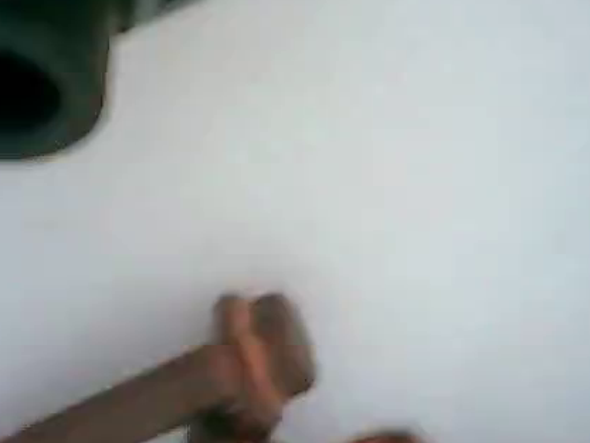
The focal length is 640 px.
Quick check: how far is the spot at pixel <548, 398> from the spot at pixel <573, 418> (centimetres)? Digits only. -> 0.9
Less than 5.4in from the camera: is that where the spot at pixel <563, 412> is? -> nope
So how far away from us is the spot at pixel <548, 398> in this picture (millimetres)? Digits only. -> 212
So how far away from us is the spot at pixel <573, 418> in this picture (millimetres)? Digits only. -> 210
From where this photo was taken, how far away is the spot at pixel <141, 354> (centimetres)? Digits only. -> 21.0
